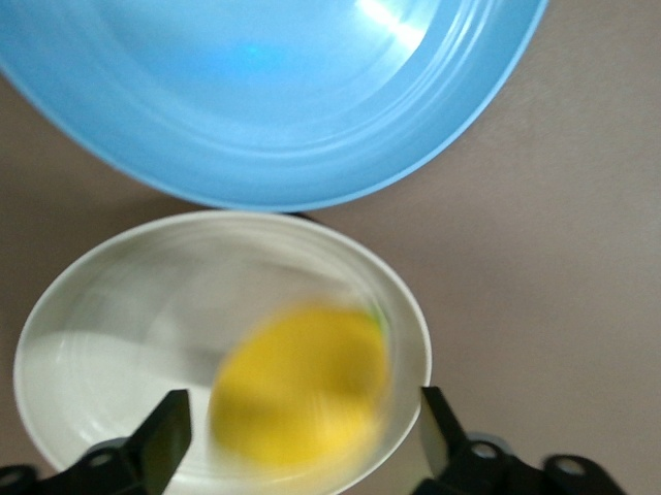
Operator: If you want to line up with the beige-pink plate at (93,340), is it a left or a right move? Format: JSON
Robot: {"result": "left"}
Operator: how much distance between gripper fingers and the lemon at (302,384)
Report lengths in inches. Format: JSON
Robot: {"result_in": 1.2}
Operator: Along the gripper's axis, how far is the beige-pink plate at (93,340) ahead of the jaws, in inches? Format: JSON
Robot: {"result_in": 1.1}
